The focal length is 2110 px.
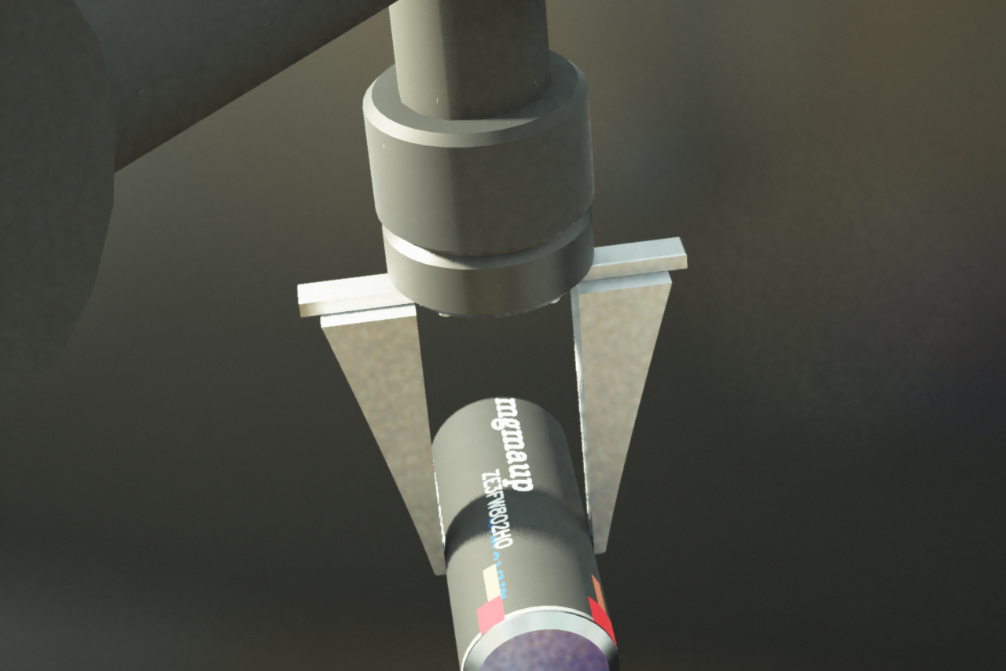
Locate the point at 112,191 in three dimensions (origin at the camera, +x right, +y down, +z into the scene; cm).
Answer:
(-6.1, -2.3, 33.1)

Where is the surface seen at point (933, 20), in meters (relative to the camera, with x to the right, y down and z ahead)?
(0.174, -0.127, 0.852)

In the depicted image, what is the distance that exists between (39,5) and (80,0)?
51 mm

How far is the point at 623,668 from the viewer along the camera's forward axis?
102.5cm

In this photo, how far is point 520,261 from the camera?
0.652 meters

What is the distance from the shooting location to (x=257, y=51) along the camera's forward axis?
41.7 cm

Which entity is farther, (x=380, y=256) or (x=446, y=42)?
(x=380, y=256)

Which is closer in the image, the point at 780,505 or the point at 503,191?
the point at 503,191

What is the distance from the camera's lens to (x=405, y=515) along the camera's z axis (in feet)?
3.327

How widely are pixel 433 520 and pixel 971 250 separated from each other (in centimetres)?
29.1

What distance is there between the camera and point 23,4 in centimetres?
29.6

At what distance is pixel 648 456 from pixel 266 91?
240 mm

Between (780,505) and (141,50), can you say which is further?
(780,505)

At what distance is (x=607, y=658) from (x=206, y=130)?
0.360 meters

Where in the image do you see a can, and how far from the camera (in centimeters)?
[518,544], 71.9 centimeters

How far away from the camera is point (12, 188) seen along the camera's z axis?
11.81 inches

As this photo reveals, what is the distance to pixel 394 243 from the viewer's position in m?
0.666

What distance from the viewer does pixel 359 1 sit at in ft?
1.564
